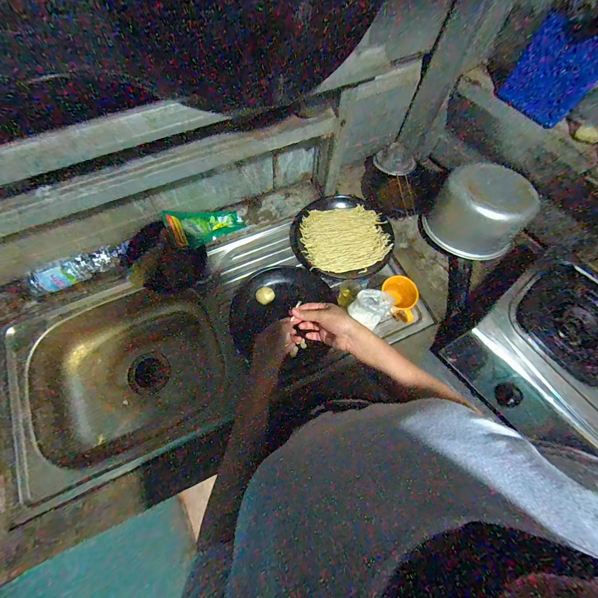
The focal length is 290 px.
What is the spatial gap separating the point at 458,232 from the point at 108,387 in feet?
3.210

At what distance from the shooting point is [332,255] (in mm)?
743

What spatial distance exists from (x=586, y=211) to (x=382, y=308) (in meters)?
0.402

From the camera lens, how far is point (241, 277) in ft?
2.448

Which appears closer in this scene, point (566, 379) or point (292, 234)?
point (566, 379)

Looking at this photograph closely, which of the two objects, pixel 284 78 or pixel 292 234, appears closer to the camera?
pixel 284 78

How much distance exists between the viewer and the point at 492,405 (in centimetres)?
60.7

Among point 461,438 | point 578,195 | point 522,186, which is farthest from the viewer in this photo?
point 522,186

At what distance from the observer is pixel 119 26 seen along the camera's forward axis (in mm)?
527

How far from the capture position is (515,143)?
0.596 m

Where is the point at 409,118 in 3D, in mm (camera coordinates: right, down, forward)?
(273, -446, 708)

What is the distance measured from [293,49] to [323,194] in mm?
316

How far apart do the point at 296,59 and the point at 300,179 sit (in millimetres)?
274

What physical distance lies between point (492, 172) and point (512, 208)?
0.088m

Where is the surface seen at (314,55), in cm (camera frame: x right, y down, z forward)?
(3.1, -48.0, 56.5)

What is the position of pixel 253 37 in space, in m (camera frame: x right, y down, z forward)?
(-0.090, -0.513, 0.563)

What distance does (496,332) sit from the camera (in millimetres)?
577

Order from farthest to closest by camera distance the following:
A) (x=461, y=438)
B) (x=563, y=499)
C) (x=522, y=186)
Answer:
(x=522, y=186) → (x=461, y=438) → (x=563, y=499)

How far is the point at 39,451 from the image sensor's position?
608 mm

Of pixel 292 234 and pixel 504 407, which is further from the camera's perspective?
pixel 292 234

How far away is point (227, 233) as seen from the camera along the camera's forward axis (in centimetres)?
74.7

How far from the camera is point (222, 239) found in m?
0.740

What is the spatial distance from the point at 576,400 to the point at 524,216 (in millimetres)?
375
